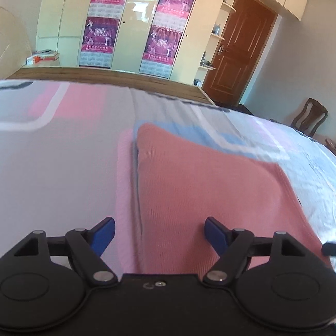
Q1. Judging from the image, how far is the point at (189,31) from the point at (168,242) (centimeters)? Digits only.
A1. 253

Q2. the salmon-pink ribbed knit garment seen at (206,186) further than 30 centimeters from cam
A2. no

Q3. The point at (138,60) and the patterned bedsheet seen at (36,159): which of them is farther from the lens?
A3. point at (138,60)

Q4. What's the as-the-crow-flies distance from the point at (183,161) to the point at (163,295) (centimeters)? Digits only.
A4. 18

